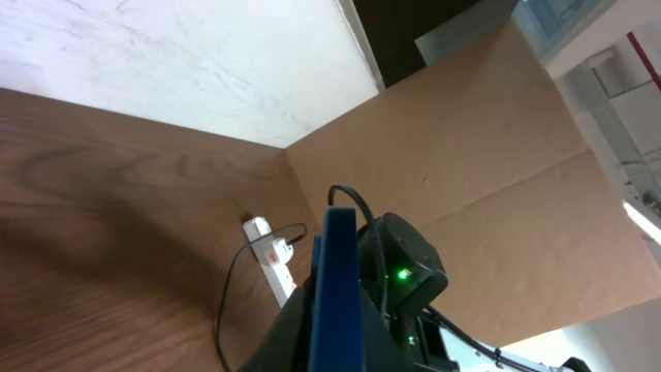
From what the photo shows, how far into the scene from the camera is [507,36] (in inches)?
35.17

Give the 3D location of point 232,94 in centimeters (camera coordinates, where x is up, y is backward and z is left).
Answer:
(16.8, -61.3, 18.3)

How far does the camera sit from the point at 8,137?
33.9 centimetres

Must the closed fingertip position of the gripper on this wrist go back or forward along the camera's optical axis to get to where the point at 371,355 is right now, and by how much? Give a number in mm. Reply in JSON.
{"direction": "back", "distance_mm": 35}

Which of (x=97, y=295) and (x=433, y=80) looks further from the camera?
(x=433, y=80)

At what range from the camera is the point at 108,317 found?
0.347 meters

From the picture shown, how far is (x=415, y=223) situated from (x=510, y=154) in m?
0.318

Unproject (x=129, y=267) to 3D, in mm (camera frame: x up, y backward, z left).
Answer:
(-96, -397, 243)

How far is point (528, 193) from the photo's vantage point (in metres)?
0.891

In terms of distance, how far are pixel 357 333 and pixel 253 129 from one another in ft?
2.644

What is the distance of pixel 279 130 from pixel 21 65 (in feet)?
2.001

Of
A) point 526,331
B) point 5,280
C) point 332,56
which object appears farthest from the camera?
point 526,331

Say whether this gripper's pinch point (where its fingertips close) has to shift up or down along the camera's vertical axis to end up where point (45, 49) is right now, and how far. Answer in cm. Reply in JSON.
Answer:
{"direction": "up", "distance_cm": 17.4}

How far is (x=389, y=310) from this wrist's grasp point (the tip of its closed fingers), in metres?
0.164

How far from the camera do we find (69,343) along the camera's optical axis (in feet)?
0.999

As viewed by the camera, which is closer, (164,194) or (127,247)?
(127,247)

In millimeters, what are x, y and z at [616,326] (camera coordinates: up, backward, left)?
(-1212, -2885, -2457)

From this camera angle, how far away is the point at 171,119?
23.32 inches

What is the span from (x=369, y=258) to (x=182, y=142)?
49.6 centimetres

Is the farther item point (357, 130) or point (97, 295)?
point (357, 130)

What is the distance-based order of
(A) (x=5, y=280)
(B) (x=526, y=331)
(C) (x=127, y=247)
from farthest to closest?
(B) (x=526, y=331)
(C) (x=127, y=247)
(A) (x=5, y=280)

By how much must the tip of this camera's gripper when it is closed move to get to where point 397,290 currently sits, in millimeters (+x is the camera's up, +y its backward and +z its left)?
(-40, -141, -46)

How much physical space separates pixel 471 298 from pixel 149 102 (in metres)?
0.913

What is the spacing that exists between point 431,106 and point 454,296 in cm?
54.4

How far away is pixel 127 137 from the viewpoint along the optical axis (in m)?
0.490

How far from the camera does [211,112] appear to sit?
63.5 cm

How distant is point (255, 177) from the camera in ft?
2.716
